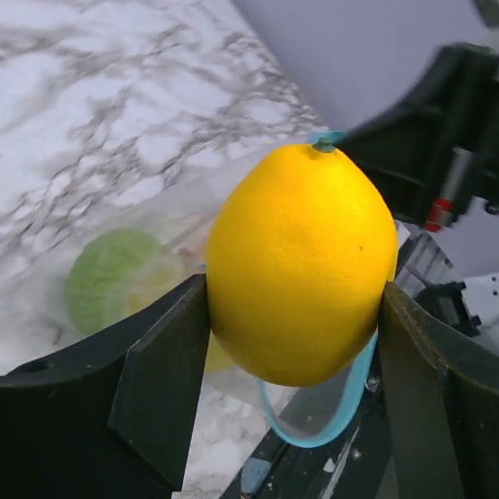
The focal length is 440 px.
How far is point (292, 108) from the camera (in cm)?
79.5
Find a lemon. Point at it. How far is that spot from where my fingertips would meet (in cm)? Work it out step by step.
Where the fingertips would meet: at (291, 293), depth ≈ 14.9 cm
Lemon: at (303, 243), depth ≈ 11.8 cm
Forward = object depth − fingertip depth = 11.8 − 14.9 = -3.1 cm
Right of the fingertips ≈ 0.4 cm
Down from the fingertips ≈ -1.7 cm
Total distance = √(forward² + right² + down²) = √((-3.1)² + 0.4² + (-1.7)²) = 3.6 cm
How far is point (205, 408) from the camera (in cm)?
42.2
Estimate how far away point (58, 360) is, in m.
0.079
